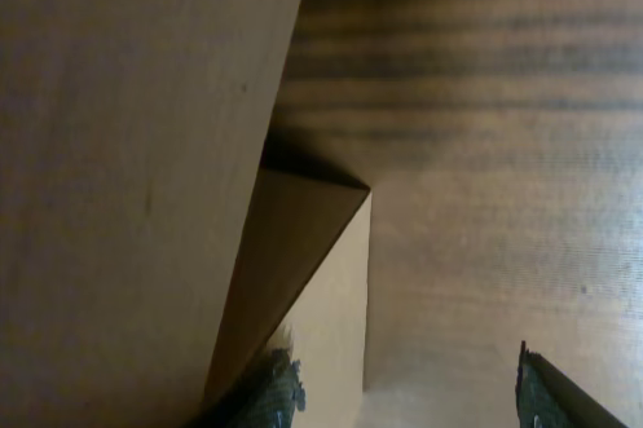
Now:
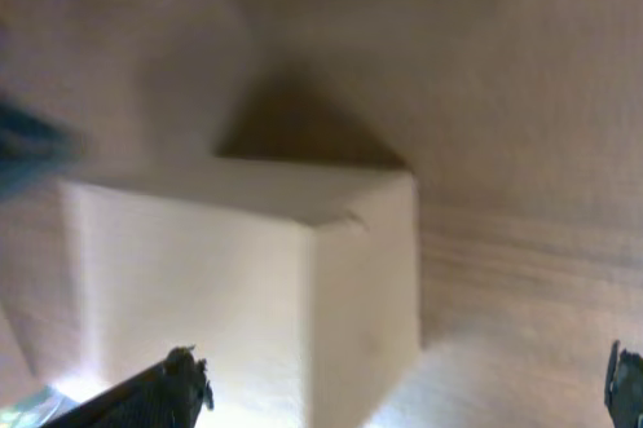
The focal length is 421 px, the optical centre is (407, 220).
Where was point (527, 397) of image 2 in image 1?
[409, 326]
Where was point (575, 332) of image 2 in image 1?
[454, 217]
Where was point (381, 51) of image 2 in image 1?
out of view
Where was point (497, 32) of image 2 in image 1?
out of view
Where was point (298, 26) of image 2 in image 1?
out of view
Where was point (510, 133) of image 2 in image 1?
out of view
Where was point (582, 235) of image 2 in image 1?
[427, 18]
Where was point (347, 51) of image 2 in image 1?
out of view
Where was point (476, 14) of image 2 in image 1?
out of view
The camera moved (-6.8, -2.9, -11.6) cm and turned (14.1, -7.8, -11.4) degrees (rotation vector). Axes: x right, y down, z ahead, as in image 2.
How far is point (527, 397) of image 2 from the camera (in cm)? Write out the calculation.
Match in image 1: (409, 326)
Lens distortion: small
With the camera's turn undone = (409, 326) rotated by (-14.1, 7.8, 11.4) degrees = (435, 451)
Shift in x = 435 − 527 = -92 px
Pixels from centre = 435 − 407 = 28 px
Depth = (focal length × move right − pixels from centre × move ahead) ÷ shift = (421 × (-6.8) − 28 × (-11.6)) ÷ (-92) = (-2862.8 − (-324.8)) ÷ (-92) = -2538 ÷ (-92) = 27.6 cm
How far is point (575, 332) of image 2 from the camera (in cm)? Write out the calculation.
Match in image 1: (454, 217)
Lens distortion: small
With the camera's turn undone = (454, 217) rotated by (-14.1, 7.8, 11.4) degrees = (505, 339)
Shift in x = 505 − 575 = -70 px
Pixels from centre = 505 − 407 = 98 px
Depth = (focal length × move right − pixels from centre × move ahead) ÷ shift = (421 × (-6.8) − 98 × (-11.6)) ÷ (-70) = (-2862.8 − (-1136.8)) ÷ (-70) = -1726 ÷ (-70) = 24.7 cm
